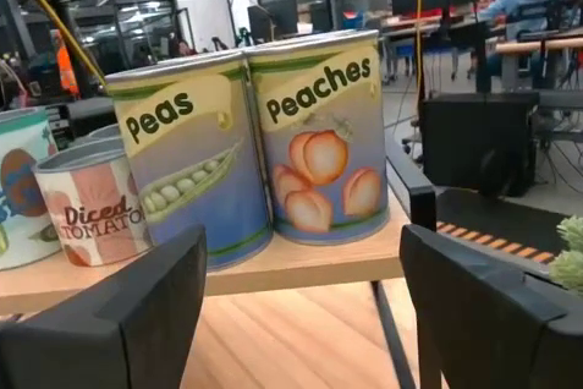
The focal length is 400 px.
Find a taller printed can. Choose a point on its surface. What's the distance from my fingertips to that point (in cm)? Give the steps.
Where the fingertips would meet: pixel (309, 238), depth ≈ 10.9 cm
Taller printed can: pixel (317, 82), depth ≈ 17.6 cm
Ahead = object depth - fingertip depth = 17.6 - 10.9 = 6.7 cm
Right of the fingertips ≈ 1.0 cm
Down from the fingertips ≈ -5.8 cm
Straight-line distance = sqrt(ahead^2 + right^2 + down^2) = sqrt(6.7^2 + 1.0^2 + (-5.8)^2) = 8.9 cm
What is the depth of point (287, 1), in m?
4.930
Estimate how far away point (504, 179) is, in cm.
227.7
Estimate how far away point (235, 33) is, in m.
5.012
